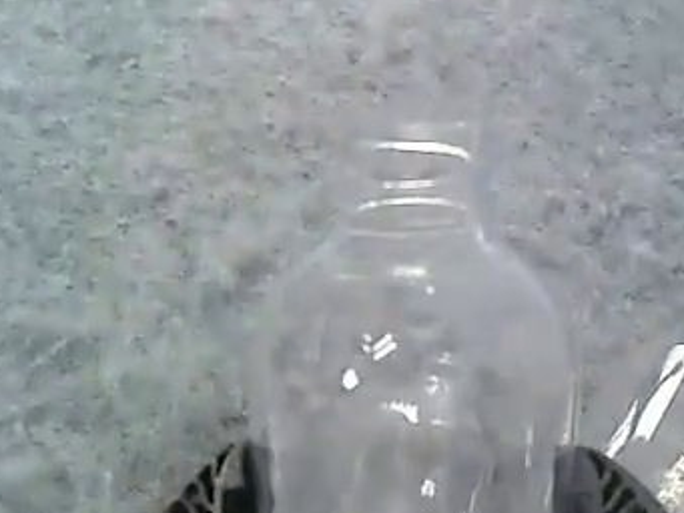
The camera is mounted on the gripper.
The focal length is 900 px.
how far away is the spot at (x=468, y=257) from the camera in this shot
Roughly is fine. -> That's 27 centimetres.
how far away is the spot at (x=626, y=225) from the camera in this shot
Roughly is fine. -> That's 30 centimetres.
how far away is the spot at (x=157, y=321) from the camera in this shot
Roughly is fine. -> That's 26 centimetres.
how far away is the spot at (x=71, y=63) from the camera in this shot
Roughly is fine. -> That's 33 centimetres.
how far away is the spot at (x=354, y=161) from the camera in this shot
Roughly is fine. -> That's 31 centimetres.
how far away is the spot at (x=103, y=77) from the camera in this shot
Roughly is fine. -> That's 33 centimetres.
